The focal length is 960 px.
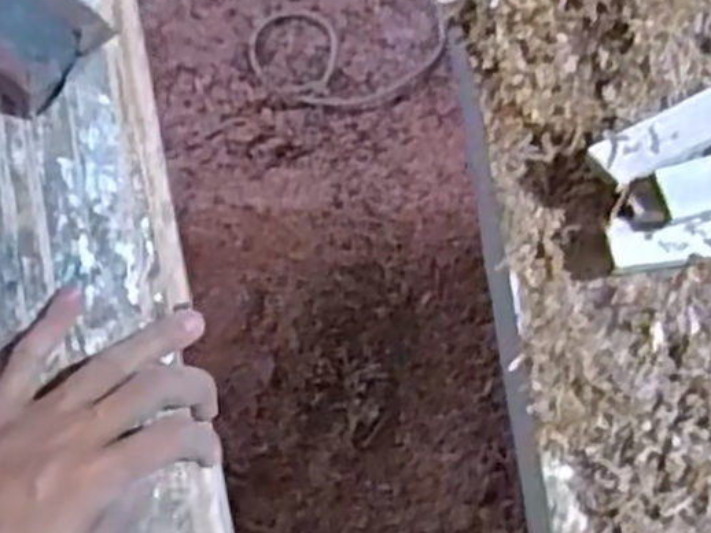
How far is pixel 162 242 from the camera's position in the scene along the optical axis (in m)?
0.463

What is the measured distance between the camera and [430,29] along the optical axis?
3.861ft

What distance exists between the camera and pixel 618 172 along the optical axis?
0.435 meters

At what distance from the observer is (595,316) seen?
1.415 feet

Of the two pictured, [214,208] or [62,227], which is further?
[214,208]

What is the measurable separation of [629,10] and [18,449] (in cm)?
33.9

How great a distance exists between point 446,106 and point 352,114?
0.105 m

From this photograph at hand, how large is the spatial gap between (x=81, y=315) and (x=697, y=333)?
0.267 metres

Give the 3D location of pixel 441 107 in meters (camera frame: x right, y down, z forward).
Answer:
(0.093, -0.171, 1.091)

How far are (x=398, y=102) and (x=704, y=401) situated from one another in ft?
2.406

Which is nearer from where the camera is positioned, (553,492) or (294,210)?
(553,492)

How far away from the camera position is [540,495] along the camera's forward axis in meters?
0.417

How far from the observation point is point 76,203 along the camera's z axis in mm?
435

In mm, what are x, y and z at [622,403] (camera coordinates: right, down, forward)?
(114, 59, 416)

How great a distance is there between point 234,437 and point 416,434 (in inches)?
6.35

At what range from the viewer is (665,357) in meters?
0.419

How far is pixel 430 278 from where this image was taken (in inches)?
36.10

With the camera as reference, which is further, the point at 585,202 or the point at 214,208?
the point at 214,208

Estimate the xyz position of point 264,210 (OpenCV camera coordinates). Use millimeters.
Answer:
(-90, -53, 945)

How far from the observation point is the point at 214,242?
916 millimetres

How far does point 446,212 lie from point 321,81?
0.261 metres
